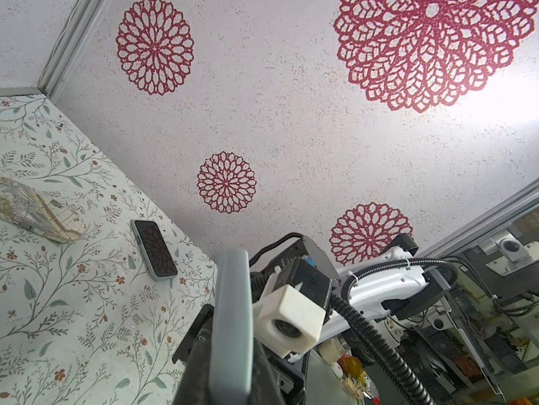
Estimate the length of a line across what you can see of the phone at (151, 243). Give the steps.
Real span ≈ 14.4 cm
Edge pixels: (142, 220), (166, 279)
Span in pixels = sqrt((166 - 142)^2 + (279 - 220)^2) = 64 px
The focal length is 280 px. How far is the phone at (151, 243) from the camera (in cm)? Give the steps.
Distance from the camera = focal length * real span / span in pixels = 280 * 14.4 / 64 = 63.0 cm
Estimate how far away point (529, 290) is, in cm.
56.0
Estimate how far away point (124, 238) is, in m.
0.605
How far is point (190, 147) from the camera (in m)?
0.774
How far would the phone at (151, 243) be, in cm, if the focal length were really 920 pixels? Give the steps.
Distance from the camera = focal length * real span / span in pixels = 920 * 14.4 / 64 = 207.0 cm
